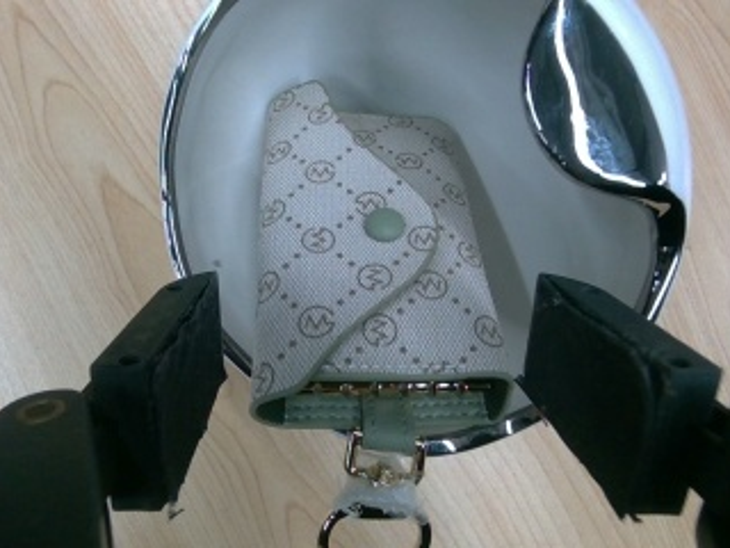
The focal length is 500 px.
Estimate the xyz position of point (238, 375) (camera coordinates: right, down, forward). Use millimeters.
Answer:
(-53, 42, 202)

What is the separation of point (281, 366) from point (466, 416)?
0.048 metres

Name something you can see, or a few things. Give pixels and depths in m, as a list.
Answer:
- patterned key pouch (375, 284): 0.120 m

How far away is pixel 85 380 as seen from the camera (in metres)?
0.192

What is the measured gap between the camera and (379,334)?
11.8 cm

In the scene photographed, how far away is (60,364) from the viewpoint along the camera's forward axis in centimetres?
19.0

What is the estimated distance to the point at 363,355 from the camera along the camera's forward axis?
115 millimetres

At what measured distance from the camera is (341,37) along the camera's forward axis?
0.160 metres

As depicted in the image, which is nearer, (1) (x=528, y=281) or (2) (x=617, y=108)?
(2) (x=617, y=108)

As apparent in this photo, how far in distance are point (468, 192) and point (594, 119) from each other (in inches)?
2.39

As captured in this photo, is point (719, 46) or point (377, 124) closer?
point (377, 124)

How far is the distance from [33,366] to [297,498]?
4.73 inches

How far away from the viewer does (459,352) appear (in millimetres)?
118

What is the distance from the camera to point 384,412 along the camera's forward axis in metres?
0.122

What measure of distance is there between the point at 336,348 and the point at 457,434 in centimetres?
3.8

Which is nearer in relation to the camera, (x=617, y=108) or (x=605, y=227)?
(x=617, y=108)

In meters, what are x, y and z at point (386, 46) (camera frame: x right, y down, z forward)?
(0.007, -0.075, 0.163)

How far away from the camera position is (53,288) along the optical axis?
0.620 feet
